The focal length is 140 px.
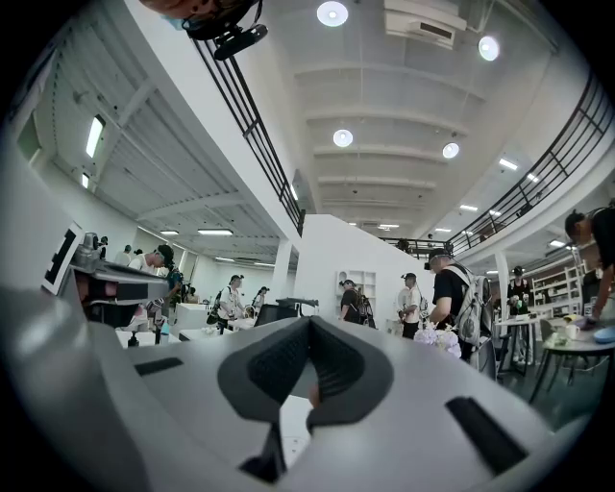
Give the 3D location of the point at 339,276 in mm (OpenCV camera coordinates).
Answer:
(807, 851, 3883)

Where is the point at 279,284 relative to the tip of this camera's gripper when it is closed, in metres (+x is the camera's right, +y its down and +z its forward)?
(-0.707, 0.860, 3.125)

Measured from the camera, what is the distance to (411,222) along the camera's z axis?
8357 millimetres

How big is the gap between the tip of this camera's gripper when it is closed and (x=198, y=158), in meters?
2.616

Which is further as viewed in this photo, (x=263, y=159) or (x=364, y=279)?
(x=364, y=279)

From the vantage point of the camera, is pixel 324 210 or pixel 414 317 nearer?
pixel 414 317

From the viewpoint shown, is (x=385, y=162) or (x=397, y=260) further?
(x=385, y=162)

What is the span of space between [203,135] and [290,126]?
311.3 cm

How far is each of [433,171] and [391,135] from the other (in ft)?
9.396

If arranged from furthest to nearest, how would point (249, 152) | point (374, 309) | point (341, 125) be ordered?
point (341, 125) > point (374, 309) > point (249, 152)

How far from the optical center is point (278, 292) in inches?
124.55

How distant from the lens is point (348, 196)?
7564 mm

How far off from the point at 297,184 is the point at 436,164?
20.890 feet

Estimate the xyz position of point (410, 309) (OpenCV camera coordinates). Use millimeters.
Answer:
(1810, 1166, 2184)

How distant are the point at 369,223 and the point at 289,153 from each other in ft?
22.390

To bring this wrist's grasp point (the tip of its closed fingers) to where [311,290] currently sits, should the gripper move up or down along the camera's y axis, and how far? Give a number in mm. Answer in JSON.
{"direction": "down", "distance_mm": 1218}

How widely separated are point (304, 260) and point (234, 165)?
3246 millimetres

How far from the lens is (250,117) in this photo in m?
1.816

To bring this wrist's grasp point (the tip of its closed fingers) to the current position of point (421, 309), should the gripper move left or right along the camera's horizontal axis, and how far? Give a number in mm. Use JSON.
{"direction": "right", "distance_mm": 2112}

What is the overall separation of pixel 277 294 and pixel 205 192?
263.0 cm

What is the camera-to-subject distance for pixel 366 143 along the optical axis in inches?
188.71

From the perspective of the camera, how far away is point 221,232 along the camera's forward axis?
10.874 feet

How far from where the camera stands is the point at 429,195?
623.4 cm

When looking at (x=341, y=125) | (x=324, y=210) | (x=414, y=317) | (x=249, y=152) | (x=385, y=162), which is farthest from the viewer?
(x=324, y=210)

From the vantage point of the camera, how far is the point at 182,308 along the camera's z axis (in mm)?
3040

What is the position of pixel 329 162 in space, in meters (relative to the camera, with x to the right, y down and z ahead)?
(0.842, -3.675, 5.939)

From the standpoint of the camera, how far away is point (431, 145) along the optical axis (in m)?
4.015
